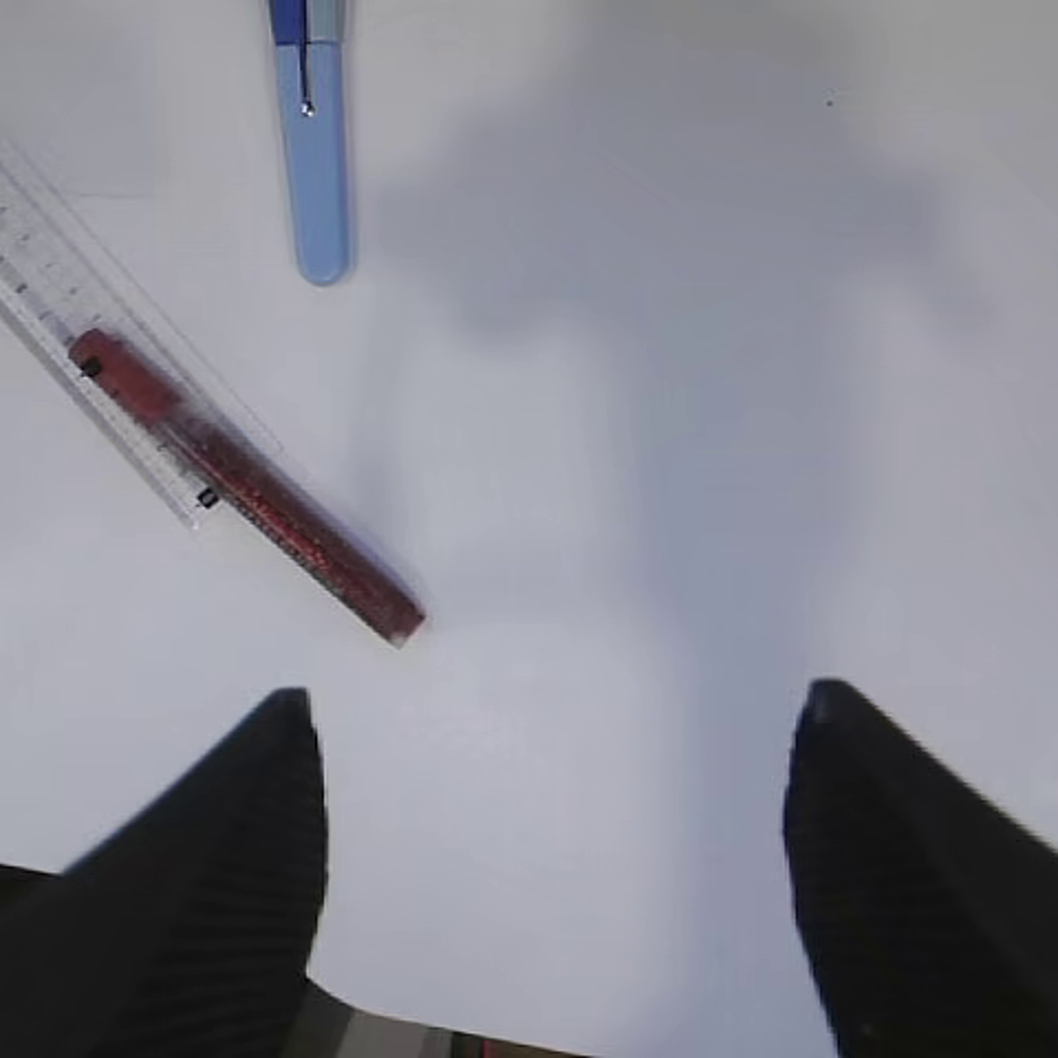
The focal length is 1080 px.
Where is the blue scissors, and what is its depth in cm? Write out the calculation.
Pixel: (311, 133)
Opposite edges: (283, 143), (347, 141)
Size in pixels = sqrt((347 - 283)^2 + (143 - 141)^2) = 64 px
Physical size ≈ 1.9 cm
Depth = focal length * physical size / size in pixels = 1080 * 1.9 / 64 = 32.1 cm
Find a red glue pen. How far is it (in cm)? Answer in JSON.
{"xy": [252, 488], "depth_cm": 32.1}
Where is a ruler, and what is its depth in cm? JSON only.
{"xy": [31, 265], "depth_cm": 32.3}
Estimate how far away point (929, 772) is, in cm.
9.6
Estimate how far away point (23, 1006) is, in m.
0.064
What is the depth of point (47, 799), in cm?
34.0
